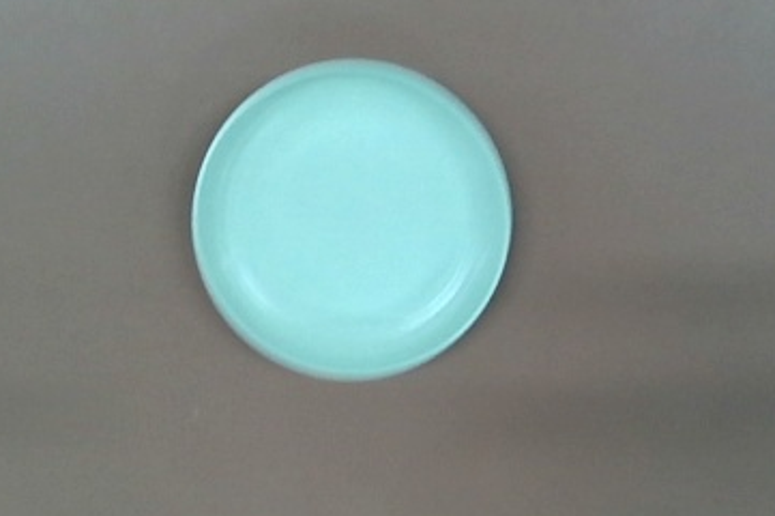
### Need depth of the green plate from the camera.
A) 53.9 centimeters
B) 117.4 centimeters
A) 53.9 centimeters

### Measured side to side, is the green plate larger than 47 centimeters?
A) No
B) Yes
A) No

